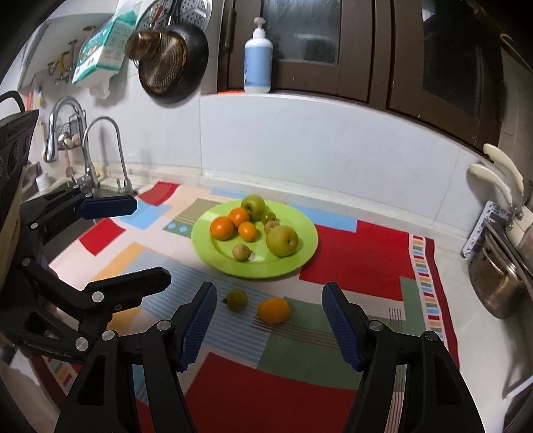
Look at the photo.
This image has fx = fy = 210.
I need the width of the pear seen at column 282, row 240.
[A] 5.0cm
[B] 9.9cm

A

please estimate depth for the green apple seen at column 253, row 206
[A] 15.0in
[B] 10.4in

A

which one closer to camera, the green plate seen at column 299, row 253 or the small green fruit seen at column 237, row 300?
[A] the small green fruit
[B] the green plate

A

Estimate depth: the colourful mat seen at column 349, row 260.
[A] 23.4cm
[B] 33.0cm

B

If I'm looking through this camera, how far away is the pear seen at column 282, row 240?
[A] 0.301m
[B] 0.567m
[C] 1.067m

A

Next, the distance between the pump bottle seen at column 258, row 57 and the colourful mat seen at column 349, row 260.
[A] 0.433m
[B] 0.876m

A

